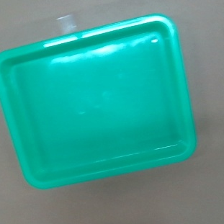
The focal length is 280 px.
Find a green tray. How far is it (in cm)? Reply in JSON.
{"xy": [93, 176], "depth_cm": 55.9}
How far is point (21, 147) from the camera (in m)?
0.538
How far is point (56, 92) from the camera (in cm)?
54.0
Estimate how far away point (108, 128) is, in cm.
55.7
